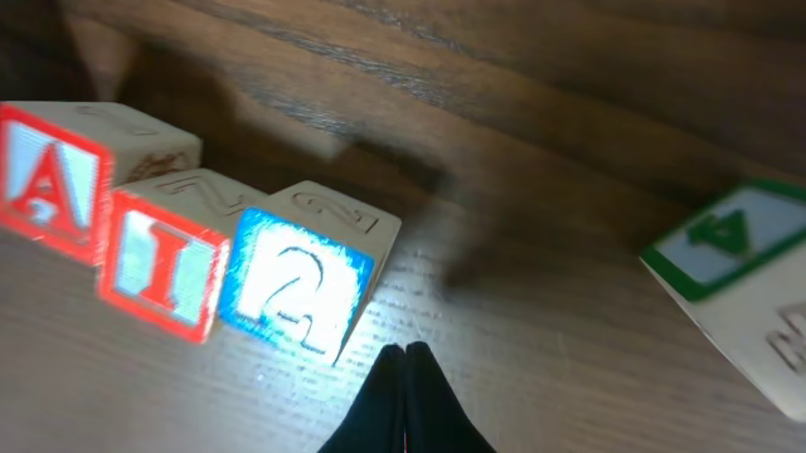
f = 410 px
Prompt: How wide must the gripper open to fit around the cube at (315, 238)?
Response: 1.2 inches

Prompt: Distance of the cube at (315, 238) from the lens?
Response: 3.3 inches

Prompt: Kindly provide the distance between the block at (79, 146) and the cube at (315, 238).
Response: 2.2 inches

